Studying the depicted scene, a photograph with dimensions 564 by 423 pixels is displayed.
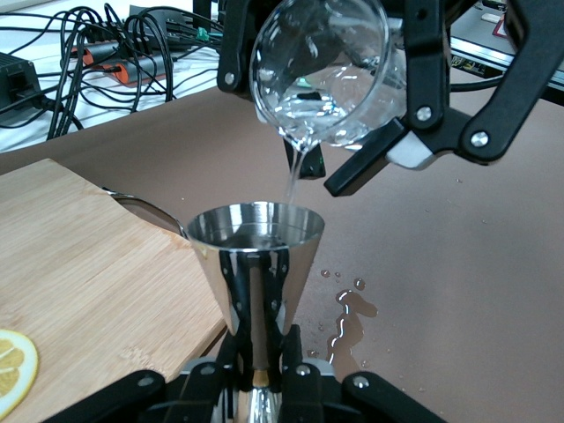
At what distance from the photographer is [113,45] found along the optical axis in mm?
556

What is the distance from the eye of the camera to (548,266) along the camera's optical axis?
0.375 m

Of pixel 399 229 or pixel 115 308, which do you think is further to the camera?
pixel 399 229

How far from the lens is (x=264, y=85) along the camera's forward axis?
159mm

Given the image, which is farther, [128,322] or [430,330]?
[430,330]

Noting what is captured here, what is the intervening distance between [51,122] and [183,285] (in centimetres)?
28.7

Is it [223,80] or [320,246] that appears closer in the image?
[223,80]

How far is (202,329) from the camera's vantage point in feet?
0.733

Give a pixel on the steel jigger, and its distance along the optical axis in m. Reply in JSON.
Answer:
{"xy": [255, 265], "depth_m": 0.100}

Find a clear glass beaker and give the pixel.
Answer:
[322, 74]

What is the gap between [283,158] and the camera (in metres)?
0.442

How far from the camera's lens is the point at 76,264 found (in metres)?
0.243

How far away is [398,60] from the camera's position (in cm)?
15.0

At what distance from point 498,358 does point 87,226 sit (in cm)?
34.6

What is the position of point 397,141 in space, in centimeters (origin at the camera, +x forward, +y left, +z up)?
(15.3, -5.0, 3.3)

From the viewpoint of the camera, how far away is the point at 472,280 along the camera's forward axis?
13.16 inches

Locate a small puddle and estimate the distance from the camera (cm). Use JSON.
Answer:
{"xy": [349, 317], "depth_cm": 27.4}

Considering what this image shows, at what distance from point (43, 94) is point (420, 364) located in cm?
49.3

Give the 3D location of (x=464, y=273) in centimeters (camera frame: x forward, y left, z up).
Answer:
(34.0, -18.0, -5.9)

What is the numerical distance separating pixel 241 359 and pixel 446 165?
48.4cm
